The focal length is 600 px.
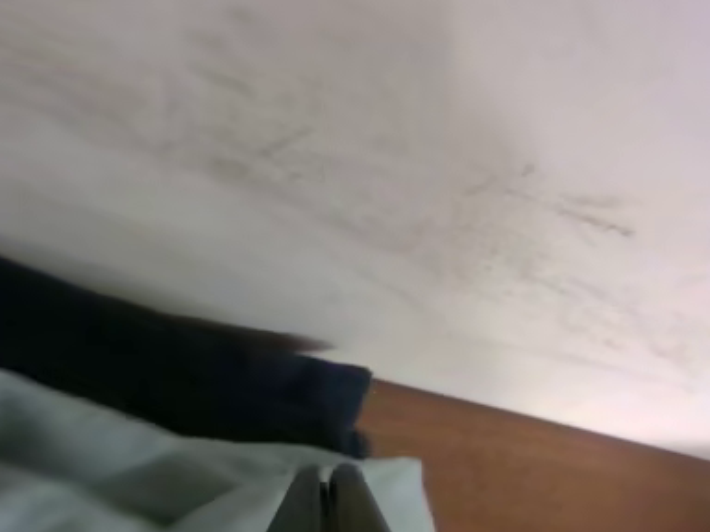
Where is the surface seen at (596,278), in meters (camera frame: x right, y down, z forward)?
(0.102, 0.005, 0.258)

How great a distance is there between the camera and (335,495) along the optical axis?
0.259 ft

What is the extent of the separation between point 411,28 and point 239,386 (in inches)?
6.55

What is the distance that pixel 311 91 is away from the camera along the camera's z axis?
16.3 cm

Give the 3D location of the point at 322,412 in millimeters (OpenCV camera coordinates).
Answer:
(-15, 67, 270)

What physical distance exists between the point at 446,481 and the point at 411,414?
43 millimetres

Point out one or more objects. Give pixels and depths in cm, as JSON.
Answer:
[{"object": "white wall", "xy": [483, 117], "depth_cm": 17.5}]

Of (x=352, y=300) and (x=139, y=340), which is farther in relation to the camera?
(x=352, y=300)

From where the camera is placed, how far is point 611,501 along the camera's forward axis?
0.437 m

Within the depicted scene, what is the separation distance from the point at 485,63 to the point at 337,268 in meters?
0.108

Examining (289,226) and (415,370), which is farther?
(415,370)

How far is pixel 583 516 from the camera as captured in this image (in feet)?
1.349

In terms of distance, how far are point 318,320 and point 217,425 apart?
6.7 centimetres

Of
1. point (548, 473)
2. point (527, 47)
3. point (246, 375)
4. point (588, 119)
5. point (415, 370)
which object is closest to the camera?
point (527, 47)

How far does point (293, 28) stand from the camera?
146 millimetres

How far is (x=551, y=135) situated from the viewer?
0.597ft

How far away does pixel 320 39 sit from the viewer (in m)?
0.149

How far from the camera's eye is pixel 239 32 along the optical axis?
0.480ft
